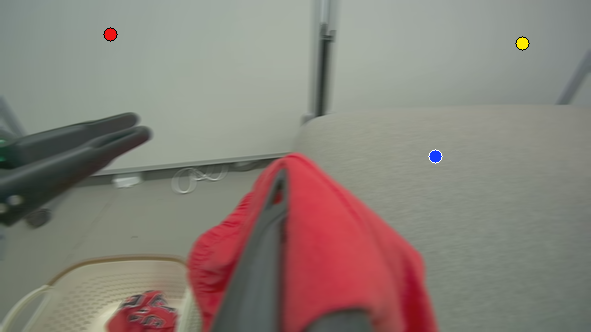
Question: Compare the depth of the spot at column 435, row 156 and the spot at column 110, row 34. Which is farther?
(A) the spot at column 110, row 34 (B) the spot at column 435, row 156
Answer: A

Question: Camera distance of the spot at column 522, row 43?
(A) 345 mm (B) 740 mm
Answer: B

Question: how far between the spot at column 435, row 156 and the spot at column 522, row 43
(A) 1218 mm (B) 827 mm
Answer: B

